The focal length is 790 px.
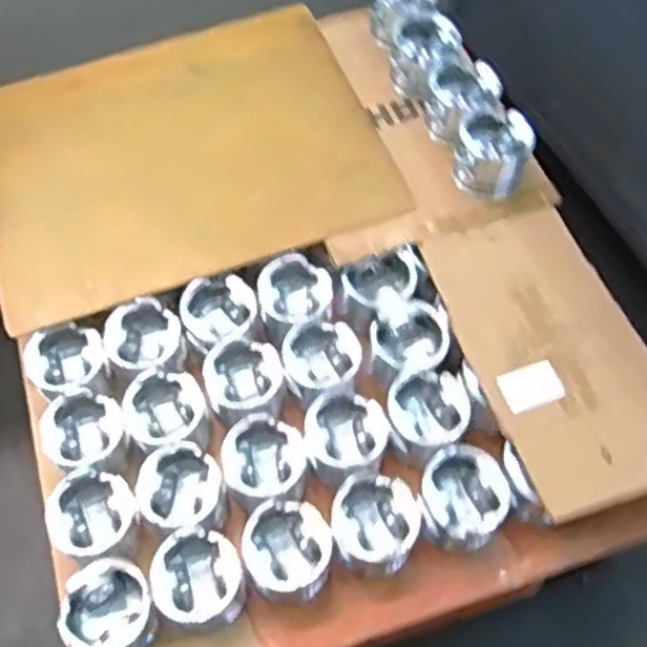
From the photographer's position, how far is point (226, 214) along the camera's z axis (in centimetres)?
132.7

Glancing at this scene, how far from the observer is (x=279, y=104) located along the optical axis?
4.486 ft

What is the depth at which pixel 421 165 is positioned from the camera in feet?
4.307

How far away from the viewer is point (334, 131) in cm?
134.4

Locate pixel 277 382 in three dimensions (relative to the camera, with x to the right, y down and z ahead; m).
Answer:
(-0.066, 0.085, 1.122)

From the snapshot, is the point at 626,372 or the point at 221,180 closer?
the point at 626,372

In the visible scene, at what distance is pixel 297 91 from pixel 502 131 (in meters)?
0.369

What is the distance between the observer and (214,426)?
112.4 cm

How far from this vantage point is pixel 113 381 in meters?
1.165

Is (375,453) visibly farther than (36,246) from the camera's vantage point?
No

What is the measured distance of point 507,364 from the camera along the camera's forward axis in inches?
44.09

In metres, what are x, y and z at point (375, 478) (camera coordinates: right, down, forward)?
(0.071, 0.211, 1.072)

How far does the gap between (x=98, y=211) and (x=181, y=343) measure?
0.311 m

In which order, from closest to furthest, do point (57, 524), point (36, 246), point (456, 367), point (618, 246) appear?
point (57, 524) → point (456, 367) → point (36, 246) → point (618, 246)

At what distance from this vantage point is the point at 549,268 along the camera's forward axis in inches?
45.57

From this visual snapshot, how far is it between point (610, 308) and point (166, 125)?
796 mm

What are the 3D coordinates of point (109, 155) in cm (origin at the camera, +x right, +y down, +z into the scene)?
(-37.0, -29.0, 135.1)

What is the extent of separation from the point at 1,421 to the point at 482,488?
0.943 m

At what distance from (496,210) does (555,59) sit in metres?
0.670

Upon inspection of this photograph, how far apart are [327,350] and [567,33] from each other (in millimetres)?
1013

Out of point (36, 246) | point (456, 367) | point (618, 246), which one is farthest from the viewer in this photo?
point (618, 246)

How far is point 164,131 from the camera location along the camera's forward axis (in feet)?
4.494

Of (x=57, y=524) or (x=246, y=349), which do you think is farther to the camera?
(x=246, y=349)
